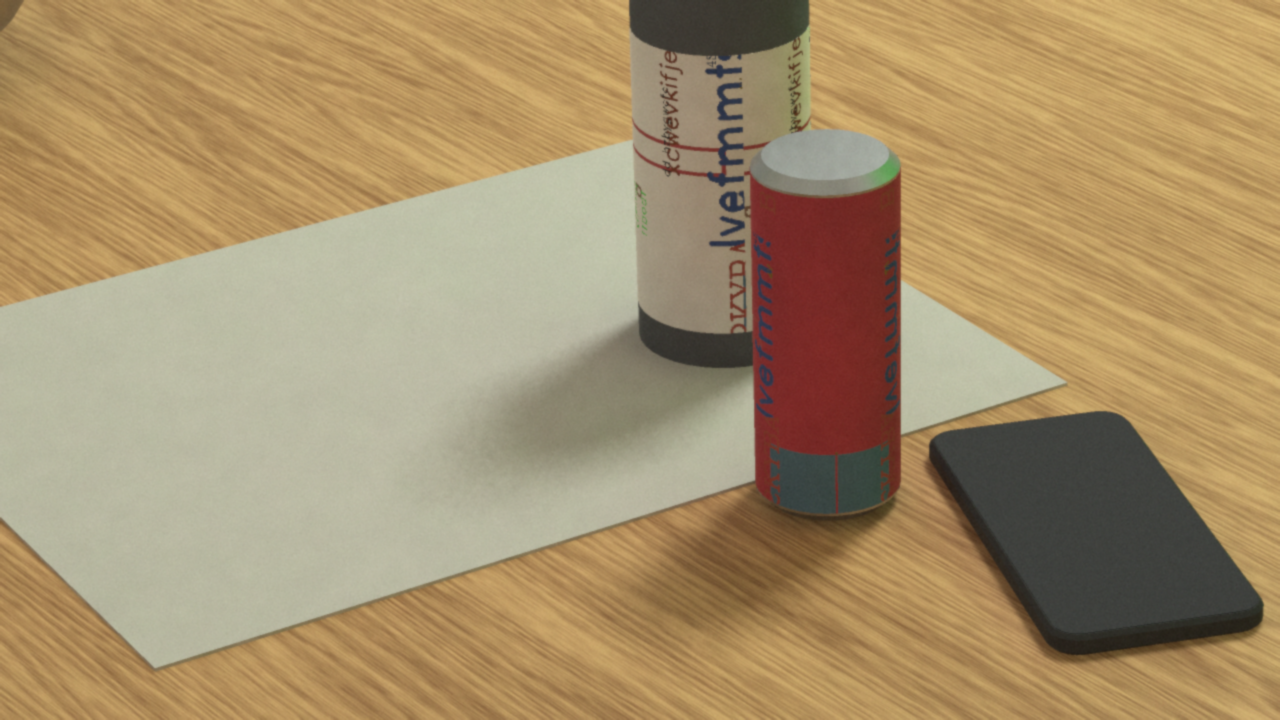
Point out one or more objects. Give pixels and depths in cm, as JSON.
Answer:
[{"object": "phone", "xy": [1093, 533], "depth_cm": 148.3}]

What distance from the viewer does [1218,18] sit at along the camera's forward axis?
6.368 feet

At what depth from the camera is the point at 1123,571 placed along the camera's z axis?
1.457 metres

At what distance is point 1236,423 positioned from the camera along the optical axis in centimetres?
157.4

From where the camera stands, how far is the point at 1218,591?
56.81 inches

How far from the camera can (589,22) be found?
195.8 centimetres

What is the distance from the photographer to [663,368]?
1626 mm

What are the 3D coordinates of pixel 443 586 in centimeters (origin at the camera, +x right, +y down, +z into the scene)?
(-6.9, 8.0, 147.8)

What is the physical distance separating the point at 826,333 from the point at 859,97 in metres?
0.410

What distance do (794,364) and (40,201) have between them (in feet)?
1.453

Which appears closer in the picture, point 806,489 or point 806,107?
point 806,489

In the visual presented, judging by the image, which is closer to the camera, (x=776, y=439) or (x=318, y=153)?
(x=776, y=439)

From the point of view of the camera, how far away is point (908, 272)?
170.2cm

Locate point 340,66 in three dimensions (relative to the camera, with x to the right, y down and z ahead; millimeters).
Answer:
(-137, -134, 1918)

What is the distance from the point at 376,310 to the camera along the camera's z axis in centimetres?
168.0

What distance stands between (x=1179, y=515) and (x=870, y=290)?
139mm

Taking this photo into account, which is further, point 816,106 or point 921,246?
point 816,106

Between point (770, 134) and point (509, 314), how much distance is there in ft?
0.490
